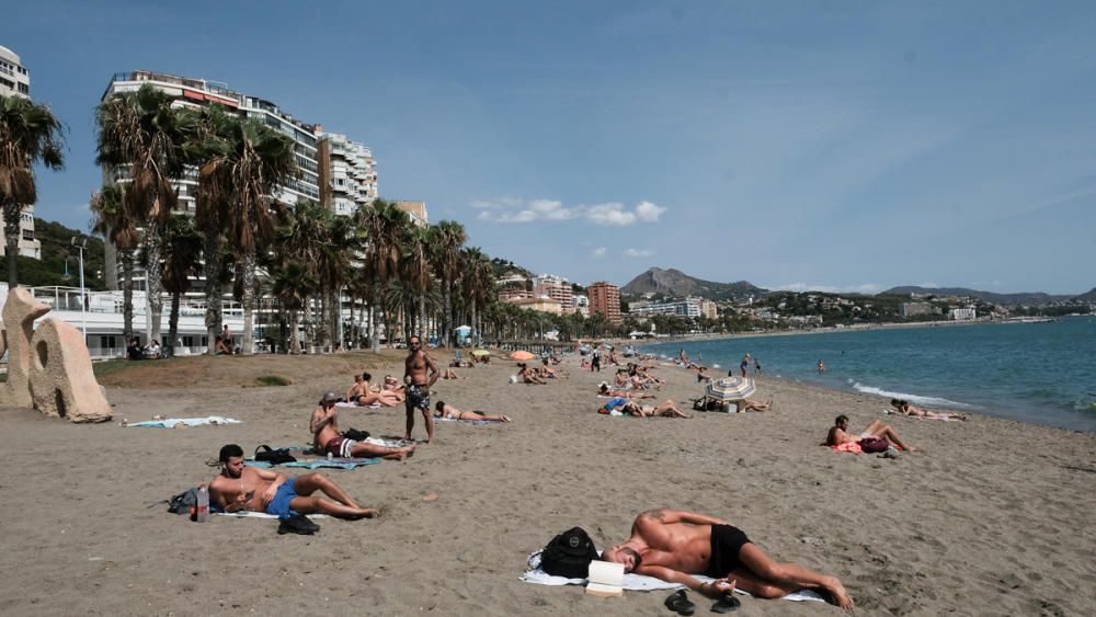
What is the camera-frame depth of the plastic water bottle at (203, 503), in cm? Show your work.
Opposite edges: (202, 485), (202, 522)
True size parallel to the image plane: about 34.6 cm
Size in pixels = 522 - 485 = 37 px
Focal length: about 620 px
Depth = focal length * true size / size in pixels = 620 * 34.6 / 37 = 579.8 cm
